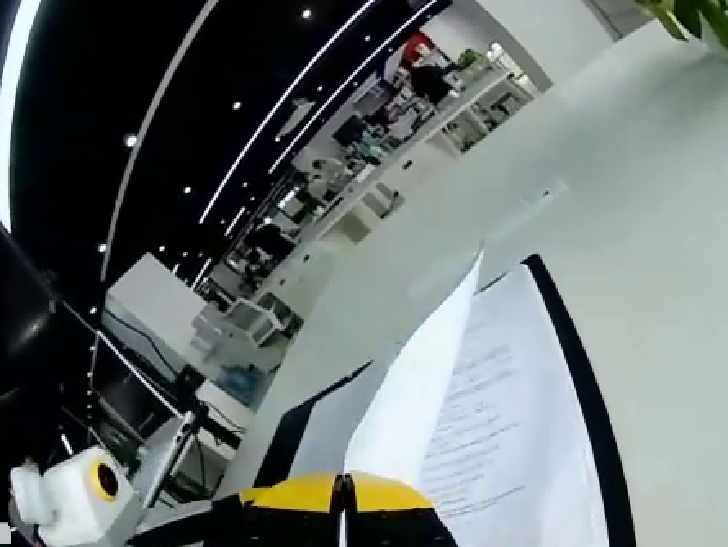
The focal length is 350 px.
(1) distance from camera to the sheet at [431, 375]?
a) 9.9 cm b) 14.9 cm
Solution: b
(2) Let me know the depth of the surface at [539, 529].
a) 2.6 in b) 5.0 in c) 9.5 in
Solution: b
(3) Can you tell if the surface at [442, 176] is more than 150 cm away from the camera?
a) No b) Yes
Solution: a
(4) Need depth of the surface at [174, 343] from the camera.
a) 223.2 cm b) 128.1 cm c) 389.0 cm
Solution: c
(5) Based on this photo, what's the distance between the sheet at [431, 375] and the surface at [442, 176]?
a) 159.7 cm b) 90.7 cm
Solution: b
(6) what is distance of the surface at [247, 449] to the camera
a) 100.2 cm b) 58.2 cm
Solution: b
